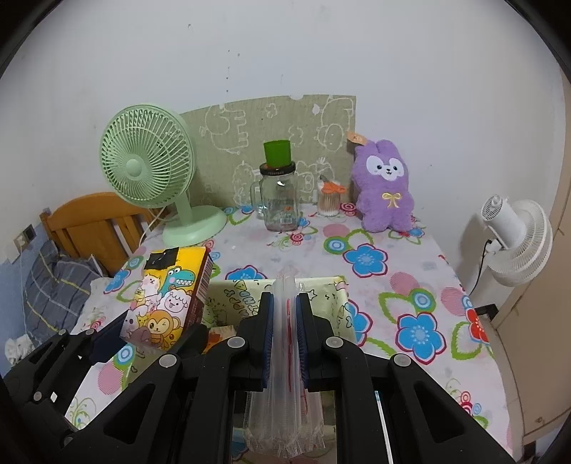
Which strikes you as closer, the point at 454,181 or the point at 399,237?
the point at 399,237

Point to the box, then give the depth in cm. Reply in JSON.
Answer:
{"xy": [332, 286], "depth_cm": 21.8}

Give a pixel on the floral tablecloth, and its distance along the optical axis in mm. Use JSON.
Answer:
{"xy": [410, 286], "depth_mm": 315}

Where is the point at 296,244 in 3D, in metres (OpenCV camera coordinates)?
(0.024, 0.000, 0.436)

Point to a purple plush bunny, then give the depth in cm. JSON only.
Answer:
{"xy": [387, 186], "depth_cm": 41.2}

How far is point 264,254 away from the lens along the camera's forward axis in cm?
41.8

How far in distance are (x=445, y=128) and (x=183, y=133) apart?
62.3cm

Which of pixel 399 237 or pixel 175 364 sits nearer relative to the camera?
pixel 175 364

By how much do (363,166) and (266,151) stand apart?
21.1 cm

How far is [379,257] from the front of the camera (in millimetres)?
380

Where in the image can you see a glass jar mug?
(280, 203)

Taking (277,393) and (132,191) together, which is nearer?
(277,393)

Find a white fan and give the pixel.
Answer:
(518, 236)

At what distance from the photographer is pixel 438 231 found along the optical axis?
0.60m

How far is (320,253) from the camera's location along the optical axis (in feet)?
1.32

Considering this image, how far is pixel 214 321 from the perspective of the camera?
25.4 centimetres

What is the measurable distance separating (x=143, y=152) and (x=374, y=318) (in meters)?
0.45

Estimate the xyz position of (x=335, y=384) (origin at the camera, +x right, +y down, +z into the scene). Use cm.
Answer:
(1.8, 5.0, 6.5)

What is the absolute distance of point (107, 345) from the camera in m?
0.09

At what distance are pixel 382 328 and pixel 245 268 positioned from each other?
25.0 cm

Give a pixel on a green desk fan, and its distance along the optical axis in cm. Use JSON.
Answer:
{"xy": [150, 171], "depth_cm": 32.0}

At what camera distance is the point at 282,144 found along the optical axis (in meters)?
0.38

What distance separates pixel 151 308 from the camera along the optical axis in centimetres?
11.4
